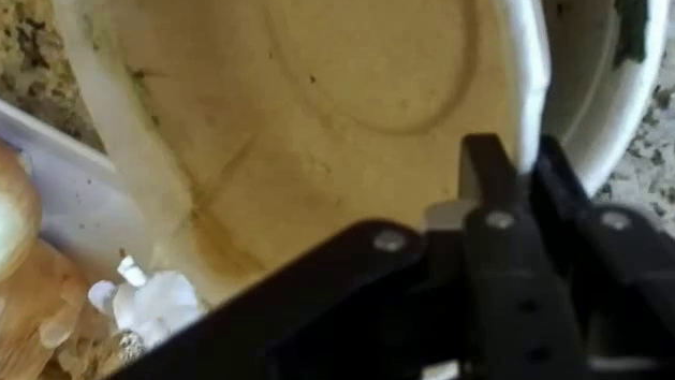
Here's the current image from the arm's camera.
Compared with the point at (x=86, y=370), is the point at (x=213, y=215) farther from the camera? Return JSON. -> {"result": false}
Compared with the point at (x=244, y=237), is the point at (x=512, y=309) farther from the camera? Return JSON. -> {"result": false}
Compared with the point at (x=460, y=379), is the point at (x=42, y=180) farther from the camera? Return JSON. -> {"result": true}
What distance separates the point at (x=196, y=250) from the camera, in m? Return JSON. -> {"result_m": 0.237}
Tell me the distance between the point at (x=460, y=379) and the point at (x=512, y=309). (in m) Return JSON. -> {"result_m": 0.011}
